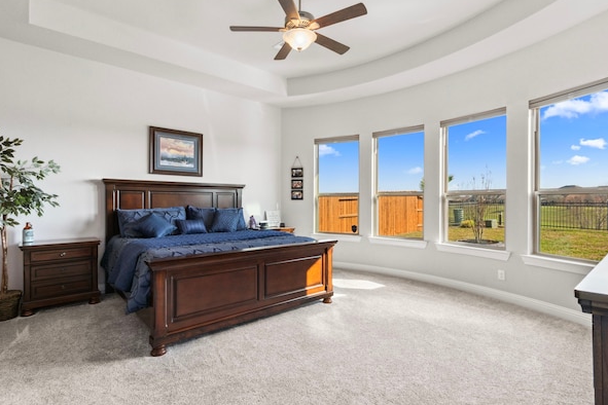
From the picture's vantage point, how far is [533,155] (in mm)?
3537

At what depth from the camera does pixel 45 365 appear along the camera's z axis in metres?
2.24

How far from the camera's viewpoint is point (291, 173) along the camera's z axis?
592cm

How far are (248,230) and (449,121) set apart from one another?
3.03 m

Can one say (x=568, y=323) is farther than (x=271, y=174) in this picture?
No

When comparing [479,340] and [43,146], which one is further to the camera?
[43,146]

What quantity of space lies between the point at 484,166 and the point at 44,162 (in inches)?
202

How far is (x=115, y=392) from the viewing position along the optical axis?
1936 millimetres

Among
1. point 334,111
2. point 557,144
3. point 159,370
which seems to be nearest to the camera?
point 159,370

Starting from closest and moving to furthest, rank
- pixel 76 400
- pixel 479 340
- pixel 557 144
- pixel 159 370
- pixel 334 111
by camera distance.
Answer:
pixel 76 400 → pixel 159 370 → pixel 479 340 → pixel 557 144 → pixel 334 111

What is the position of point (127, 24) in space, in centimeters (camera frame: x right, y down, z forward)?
(-195, -196, 365)

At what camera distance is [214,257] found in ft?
8.89

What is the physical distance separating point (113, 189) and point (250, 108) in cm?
252

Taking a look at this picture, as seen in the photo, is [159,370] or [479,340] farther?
[479,340]

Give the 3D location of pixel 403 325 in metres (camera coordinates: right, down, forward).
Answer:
(0.90, 1.11, 2.97)

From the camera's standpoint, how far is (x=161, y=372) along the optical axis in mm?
2164

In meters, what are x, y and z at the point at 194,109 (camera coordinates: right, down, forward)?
(-1.61, -1.38, 4.90)

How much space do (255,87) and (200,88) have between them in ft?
2.72

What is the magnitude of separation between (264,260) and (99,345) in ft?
4.76

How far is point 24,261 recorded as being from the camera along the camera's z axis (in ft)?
10.4

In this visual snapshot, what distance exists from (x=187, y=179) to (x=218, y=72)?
1.56 metres

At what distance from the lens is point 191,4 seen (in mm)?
3285

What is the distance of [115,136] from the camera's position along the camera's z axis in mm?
4193
